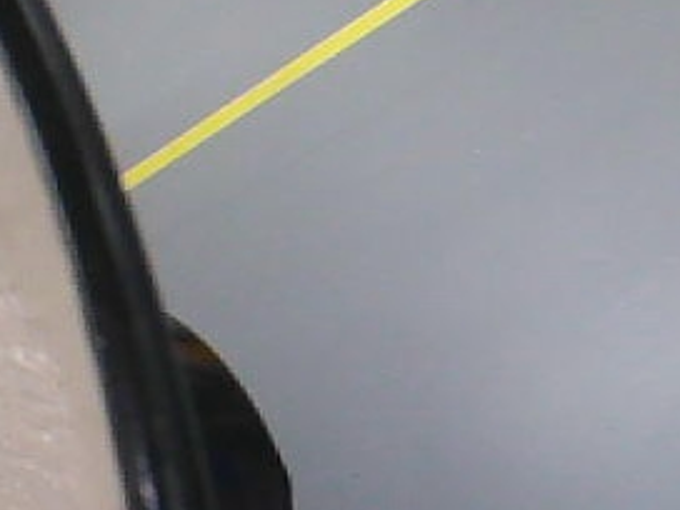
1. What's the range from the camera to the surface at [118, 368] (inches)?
4.0 in
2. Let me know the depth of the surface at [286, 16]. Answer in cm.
238.4 cm
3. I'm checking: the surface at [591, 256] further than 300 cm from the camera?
No
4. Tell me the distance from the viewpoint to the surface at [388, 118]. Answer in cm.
196.9 cm
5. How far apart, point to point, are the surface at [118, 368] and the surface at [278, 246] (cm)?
188.1 cm
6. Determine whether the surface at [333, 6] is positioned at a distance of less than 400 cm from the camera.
Yes
